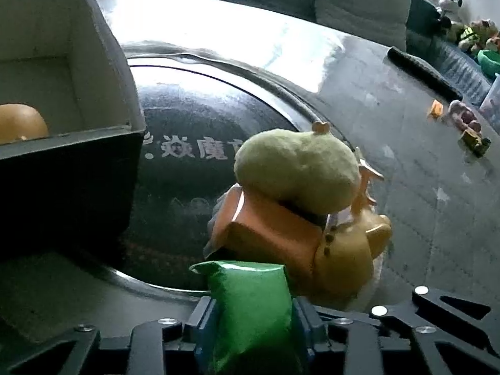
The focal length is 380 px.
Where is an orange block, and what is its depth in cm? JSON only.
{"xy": [268, 226], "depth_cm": 21.2}
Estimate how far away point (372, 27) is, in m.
1.827
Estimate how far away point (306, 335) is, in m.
0.113
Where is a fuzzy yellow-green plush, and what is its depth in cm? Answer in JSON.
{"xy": [296, 170], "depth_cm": 22.7}
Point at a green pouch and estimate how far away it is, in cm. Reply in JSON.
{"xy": [250, 313], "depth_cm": 14.8}
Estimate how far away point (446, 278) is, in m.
0.271
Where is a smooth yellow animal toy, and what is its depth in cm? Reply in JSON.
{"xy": [349, 251], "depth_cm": 20.5}
